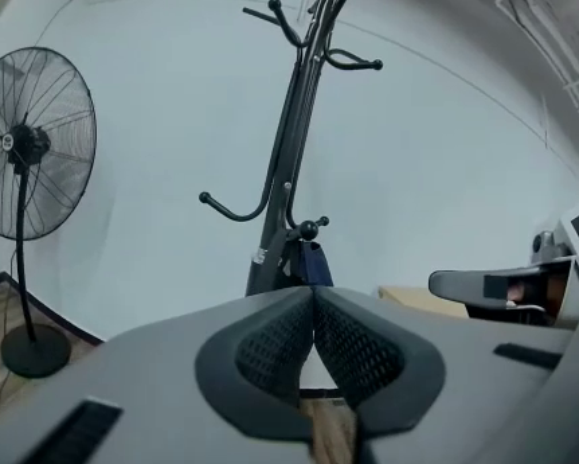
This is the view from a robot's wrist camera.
greater camera distance (the backpack near 315,264, the spot at 128,190): spot at 128,190
distance the spot at 390,133 to the backpack near 315,264 (m): 0.94
the pole near 294,114 camera distance (m): 0.31
3D dist the spot at 431,82 to the pole near 294,114 (m): 1.32
camera depth of the spot at 262,98 (m): 0.84
